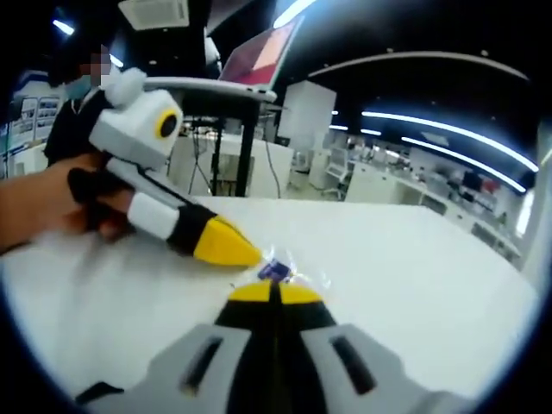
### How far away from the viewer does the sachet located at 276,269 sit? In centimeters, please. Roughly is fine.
Roughly 13 centimeters

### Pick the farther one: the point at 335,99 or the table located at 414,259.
The point at 335,99

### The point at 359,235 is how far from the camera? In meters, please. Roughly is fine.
Roughly 0.23 meters

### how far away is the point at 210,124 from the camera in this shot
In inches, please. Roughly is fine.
Roughly 44 inches

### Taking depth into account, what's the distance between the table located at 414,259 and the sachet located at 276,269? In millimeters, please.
Roughly 201 millimeters

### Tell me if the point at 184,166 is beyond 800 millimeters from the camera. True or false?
True

